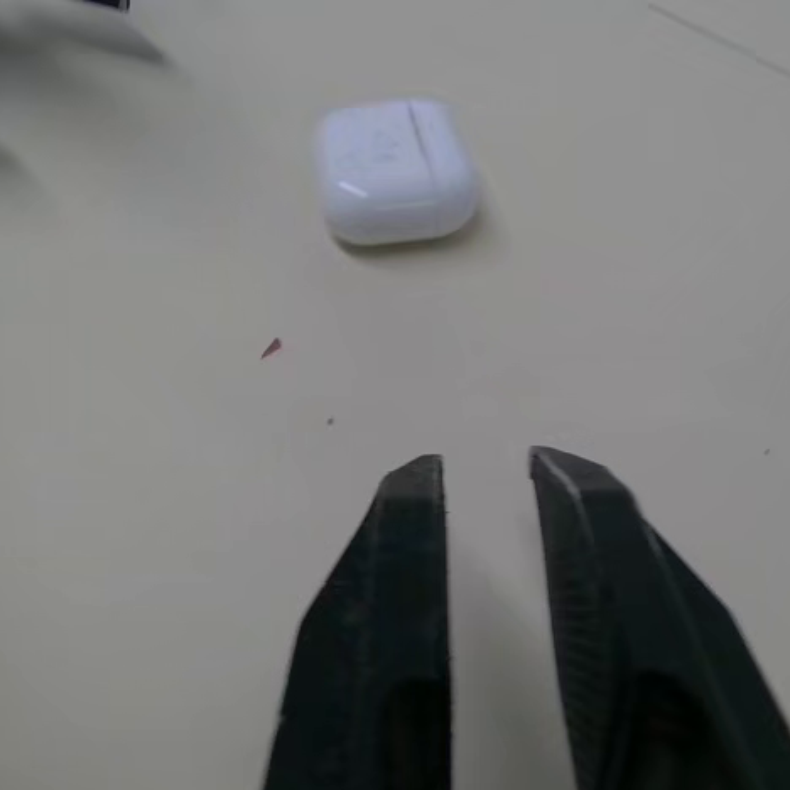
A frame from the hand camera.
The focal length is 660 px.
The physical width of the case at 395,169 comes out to 4.3 cm.
